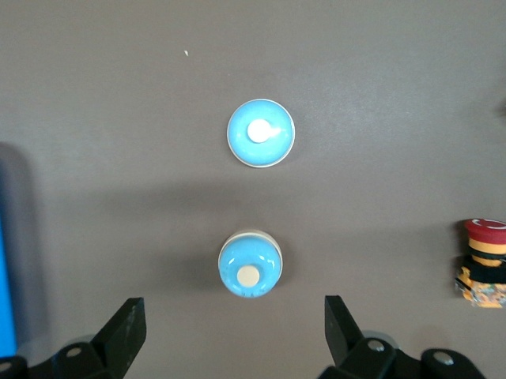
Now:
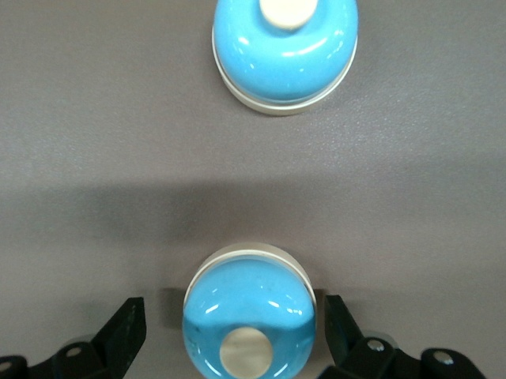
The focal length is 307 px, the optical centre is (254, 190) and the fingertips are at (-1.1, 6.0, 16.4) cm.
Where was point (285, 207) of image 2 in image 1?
[265, 211]
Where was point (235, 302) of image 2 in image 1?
[242, 256]
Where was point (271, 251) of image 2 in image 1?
[260, 233]
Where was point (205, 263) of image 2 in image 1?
[227, 240]
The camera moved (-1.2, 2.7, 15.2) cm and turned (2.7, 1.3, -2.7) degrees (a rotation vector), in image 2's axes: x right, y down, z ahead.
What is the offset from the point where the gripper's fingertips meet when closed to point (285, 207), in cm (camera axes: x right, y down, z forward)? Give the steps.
Match in image 1: (265, 211)
Lens distortion: small
Corrected for the turn = (265, 211) rotated by (-2.7, -1.3, 2.7) degrees = (257, 226)
Parallax in x = 257 - 285 = -28 px
Pixels from centre = 257 - 254 = 3 px
Depth = (focal length * move right - pixels from centre * move ahead) / parallax = (307 * (-1.2) - 3 * 15.2) / (-28) = (-368.4 - 45.6) / (-28) = -414 / (-28) = 14.8 cm
Right of the camera = (x - centre x) * depth / focal length = (285 - 254) * 14.8 / 307 = 1.5 cm
Down from the camera = (y - centre y) * depth / focal length = (207 - 190) * 14.8 / 307 = 0.8 cm
Offset = (right, down, depth) - fingertips = (1.5, 0.8, 14.8) - (-1.1, 6.0, 16.4) = (2.6, -5.2, -1.6) cm
Between the fingers? no
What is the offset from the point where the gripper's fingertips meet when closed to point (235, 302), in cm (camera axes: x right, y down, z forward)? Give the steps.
Match in image 1: (242, 256)
Lens distortion: small, but the shift is too small to rely on once the turn is undone
Estimated depth ~ 11.9 cm
Right of the camera = (x - centre x) * depth / focal length = (235 - 254) * 11.9 / 307 = -0.7 cm
Down from the camera = (y - centre y) * depth / focal length = (302 - 190) * 11.9 / 307 = 4.3 cm
Offset = (right, down, depth) - fingertips = (-0.7, 4.3, 11.9) - (-1.1, 6.0, 16.4) = (0.4, -1.7, -4.5) cm
Between the fingers? no
